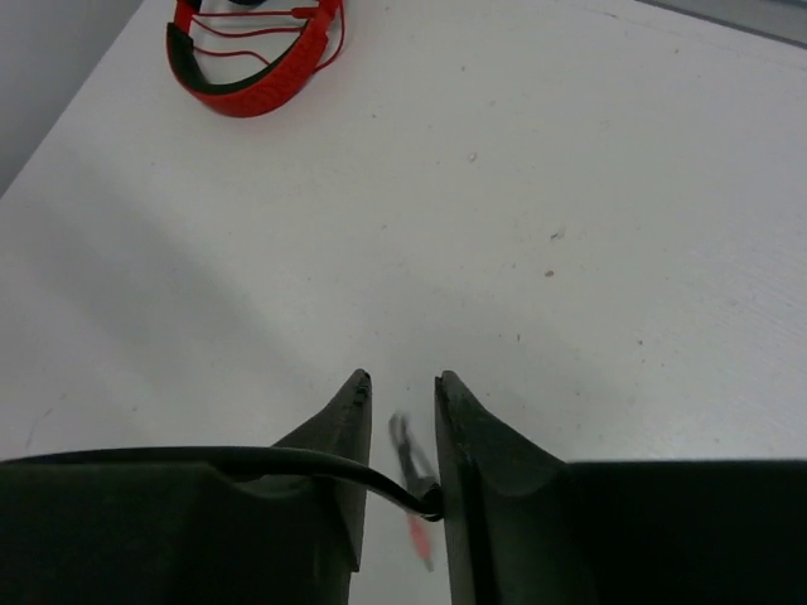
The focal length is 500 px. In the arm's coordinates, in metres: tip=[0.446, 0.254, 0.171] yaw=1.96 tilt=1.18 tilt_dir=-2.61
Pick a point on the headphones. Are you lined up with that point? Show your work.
Headphones: at (247, 97)
Where the gripper would land if it went straight down: (501, 425)
Error right in the image ≈ -0.194 m
Error up in the image ≈ 0.281 m
Image right, in the arm's axes = (cos(yaw), sin(yaw)) = (cos(1.96), sin(1.96)) = (-0.379, 0.925)
Image up, in the arm's axes = (-sin(yaw), cos(yaw)) = (-0.925, -0.379)
Move = error right × image right + error up × image up = -0.194 × (-0.379, 0.925) + 0.281 × (-0.925, -0.379) = (-0.186, -0.286) m
Target = tip + move = (0.446, 0.254) + (-0.186, -0.286) = (0.260, -0.032) m
Distance to move = √((-0.186)² + (-0.286)²) = 0.341 m
Lined up (within 0.02 m)? 0.341 ≥ 0.02, so no
